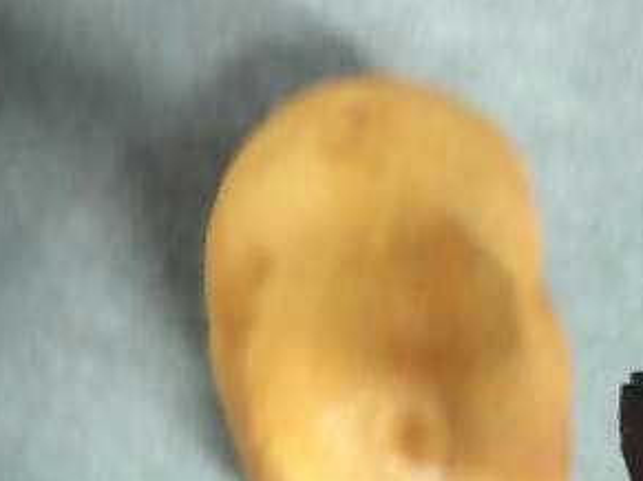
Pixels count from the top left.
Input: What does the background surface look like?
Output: Plain, light blue-grey surface
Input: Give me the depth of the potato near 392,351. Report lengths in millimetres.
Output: 149mm.
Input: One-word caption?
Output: Potato
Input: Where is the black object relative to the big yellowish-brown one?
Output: The black object is to the right of the yellowish-brown one, at the photo's edge.
